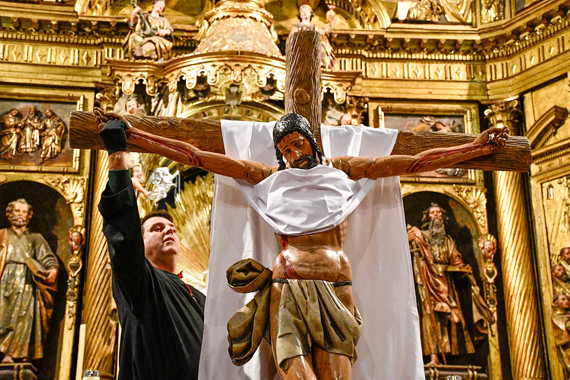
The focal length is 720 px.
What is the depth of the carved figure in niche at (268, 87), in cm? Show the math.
Edge pixels: (275, 80), (263, 98)
Real span ≈ 22.7 cm
Span in the image = √((275 - 263)² + (98 - 80)²) = 22 px
Distance from the camera = focal length · real span / span in the image = 720 · 22.7 / 22 = 742.9 cm
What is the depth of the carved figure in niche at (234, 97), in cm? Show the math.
Edge pixels: (233, 84), (233, 107)
Real span ≈ 25.3 cm
Span in the image = 107 - 84 = 23 px
Distance from the camera = focal length · real span / span in the image = 720 · 25.3 / 23 = 792.0 cm
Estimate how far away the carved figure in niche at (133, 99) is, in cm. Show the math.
Edge pixels: (113, 110), (146, 111)
Real span ≈ 36.1 cm
Span in the image = √((146 - 113)² + (111 - 110)²) = 33 px
Distance from the camera = focal length · real span / span in the image = 720 · 36.1 / 33 = 787.6 cm
